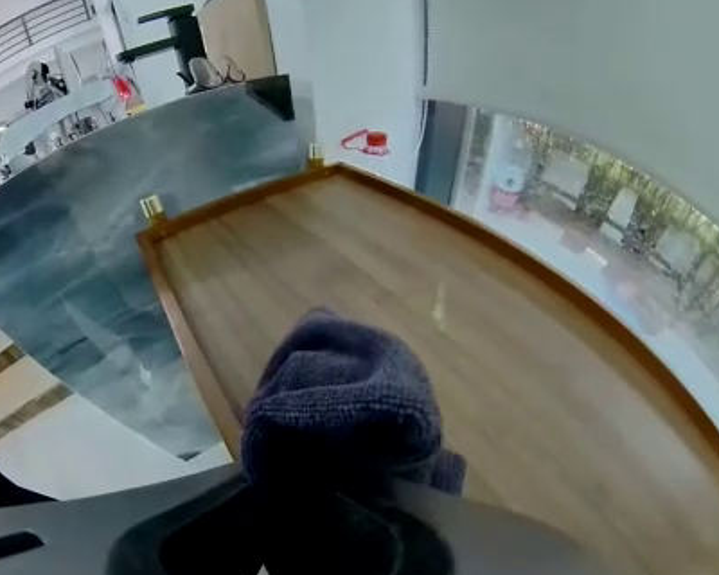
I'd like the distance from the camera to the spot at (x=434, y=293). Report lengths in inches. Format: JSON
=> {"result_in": 9}
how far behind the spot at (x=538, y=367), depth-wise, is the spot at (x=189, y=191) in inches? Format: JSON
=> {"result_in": 5}
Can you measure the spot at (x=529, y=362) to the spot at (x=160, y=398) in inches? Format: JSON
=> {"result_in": 24}
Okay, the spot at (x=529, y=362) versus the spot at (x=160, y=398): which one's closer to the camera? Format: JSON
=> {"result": "spot at (x=529, y=362)"}
